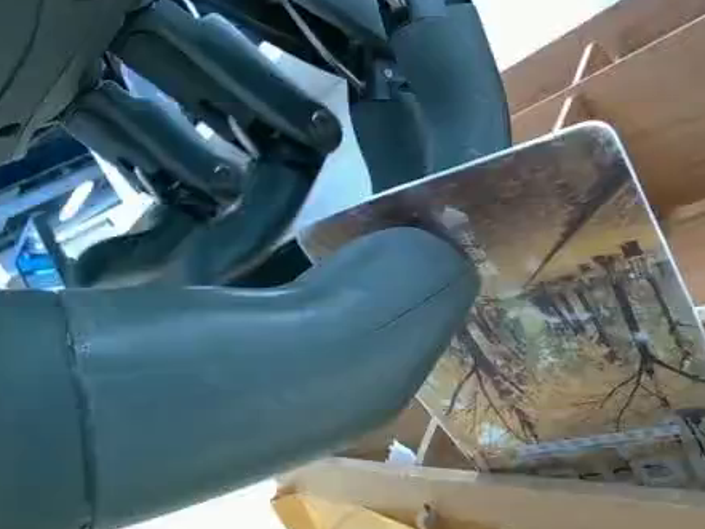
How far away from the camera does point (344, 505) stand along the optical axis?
0.19 m

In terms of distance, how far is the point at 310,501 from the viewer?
21.0cm

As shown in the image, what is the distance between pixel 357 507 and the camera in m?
0.19

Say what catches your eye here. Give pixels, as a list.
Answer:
- card (579,336)

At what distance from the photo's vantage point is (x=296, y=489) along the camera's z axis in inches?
8.46
